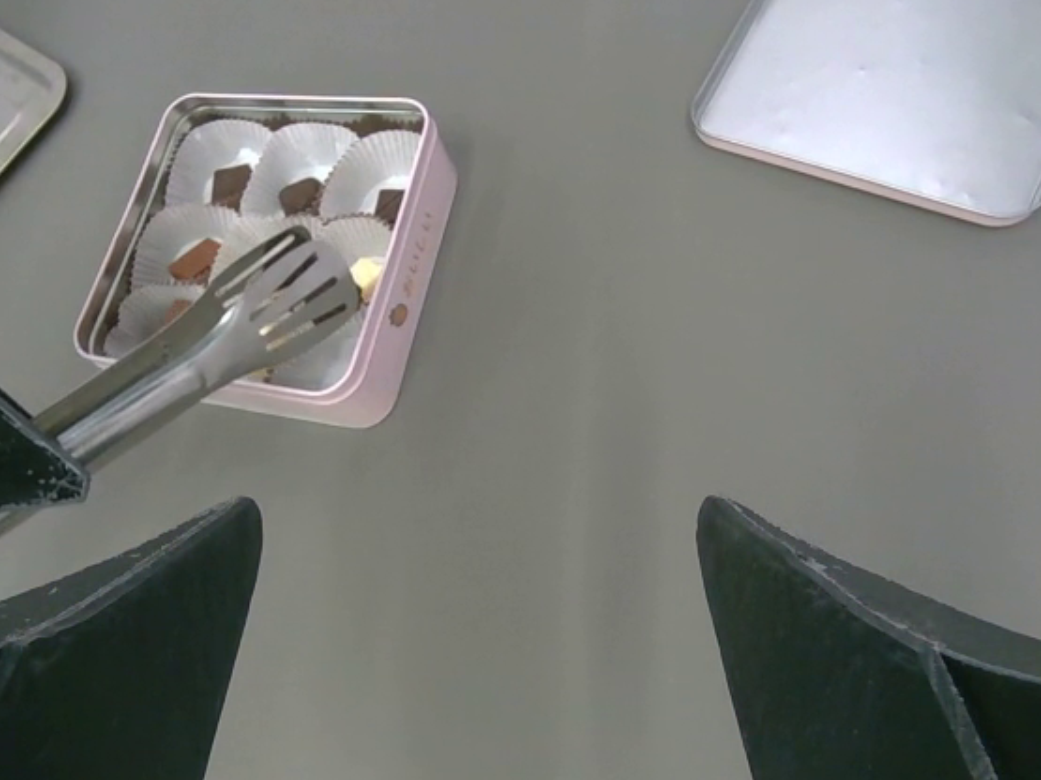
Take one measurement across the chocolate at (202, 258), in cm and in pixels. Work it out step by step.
Actual size ≈ 3.3 cm
Edge pixels: (175, 277), (220, 247)
Apparent size = sqrt((220 - 175)^2 + (277 - 247)^2) = 54 px
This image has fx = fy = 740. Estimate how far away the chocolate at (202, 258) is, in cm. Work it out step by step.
Distance = focal length * actual size / apparent size = 740 * 3.3 / 54 = 45.2 cm
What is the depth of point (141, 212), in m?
0.448
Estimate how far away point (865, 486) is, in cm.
33.9
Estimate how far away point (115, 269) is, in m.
0.436
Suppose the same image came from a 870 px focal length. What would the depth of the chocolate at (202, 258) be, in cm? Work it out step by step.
Distance = focal length * actual size / apparent size = 870 * 3.3 / 54 = 53.2 cm
